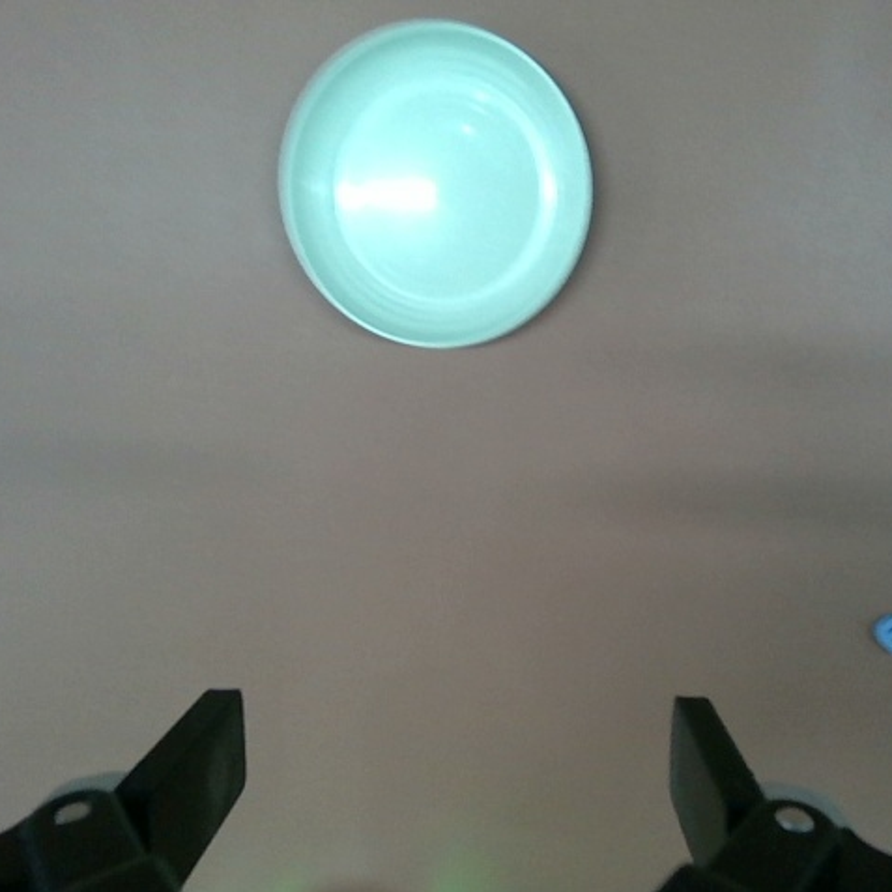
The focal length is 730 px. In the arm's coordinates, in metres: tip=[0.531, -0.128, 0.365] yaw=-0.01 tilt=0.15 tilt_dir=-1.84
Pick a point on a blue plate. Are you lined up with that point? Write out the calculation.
Blue plate: pixel (434, 163)
Where the gripper would land: (510, 424)
Offset right in the picture ≈ -0.048 m
Offset up in the picture ≈ 0.180 m
Picture right, in the arm's axes = (cos(yaw), sin(yaw)) = (cos(-0.01), sin(-0.01)) = (1.000, -0.010)
Picture up, in the arm's axes = (-sin(yaw), cos(yaw)) = (0.010, 1.000)
Move = offset right × picture right + offset up × picture up = -0.048 × (1.000, -0.010) + 0.180 × (0.010, 1.000) = (-0.046, 0.180) m
Target = tip + move = (0.531, -0.128) + (-0.046, 0.180) = (0.485, 0.052) m
Length of the move = √((-0.046)² + 0.180²) = 0.186 m
Lined up (within 0.02 m)? 0.186 ≥ 0.02, so no
